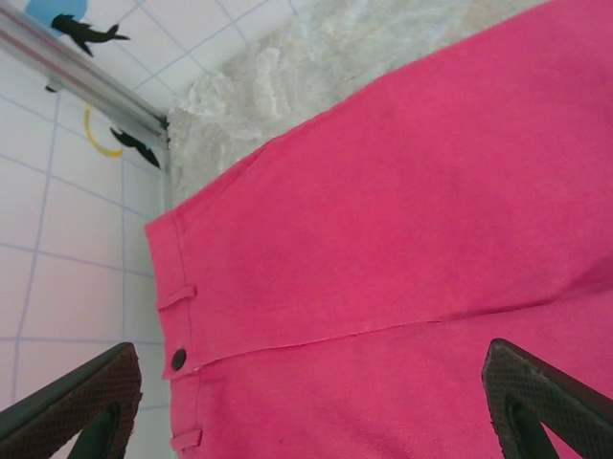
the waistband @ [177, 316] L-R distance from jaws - Left: 14.2 cm
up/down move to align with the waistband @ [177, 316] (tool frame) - Down: 19.0 cm
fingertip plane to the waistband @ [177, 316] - 24.8 cm
